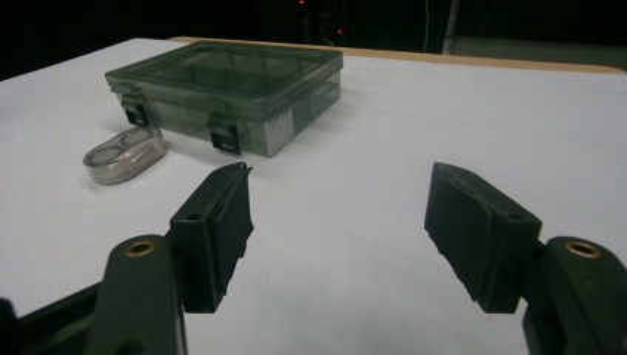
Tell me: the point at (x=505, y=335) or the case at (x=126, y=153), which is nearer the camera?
the point at (x=505, y=335)
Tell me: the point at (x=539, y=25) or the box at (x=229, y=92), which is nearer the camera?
the box at (x=229, y=92)
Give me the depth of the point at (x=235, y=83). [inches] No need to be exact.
12 in
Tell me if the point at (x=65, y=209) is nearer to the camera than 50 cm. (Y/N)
Y
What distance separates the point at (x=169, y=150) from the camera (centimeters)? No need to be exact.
28 cm
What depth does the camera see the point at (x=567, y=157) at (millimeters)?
228 mm
